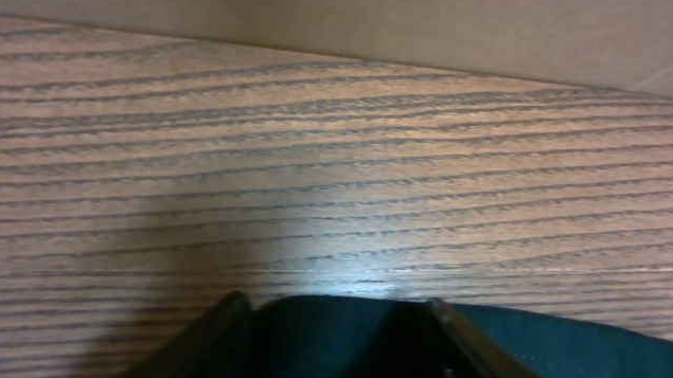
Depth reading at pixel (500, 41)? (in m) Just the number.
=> 0.127
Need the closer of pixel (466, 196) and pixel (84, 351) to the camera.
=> pixel (84, 351)
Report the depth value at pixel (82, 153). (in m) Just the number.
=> 0.108
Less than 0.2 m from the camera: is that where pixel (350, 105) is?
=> yep
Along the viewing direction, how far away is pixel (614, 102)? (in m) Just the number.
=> 0.160
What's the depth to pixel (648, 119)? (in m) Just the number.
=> 0.160
